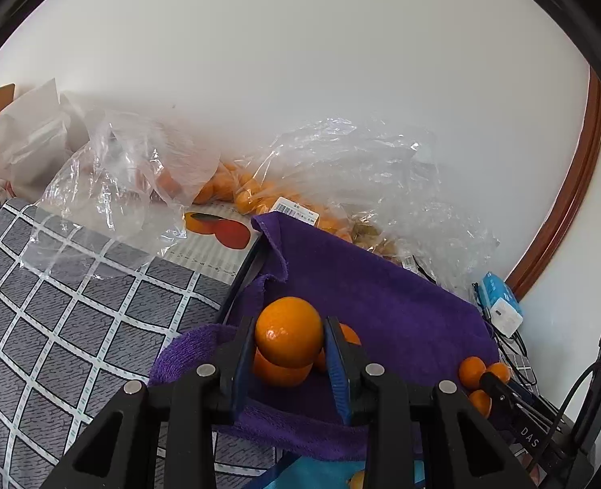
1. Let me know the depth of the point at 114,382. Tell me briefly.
The point at 114,382 sits about 0.099m away.
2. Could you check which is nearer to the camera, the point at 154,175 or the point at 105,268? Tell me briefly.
That would be the point at 105,268.
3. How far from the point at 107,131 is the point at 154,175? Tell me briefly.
roughly 0.098m
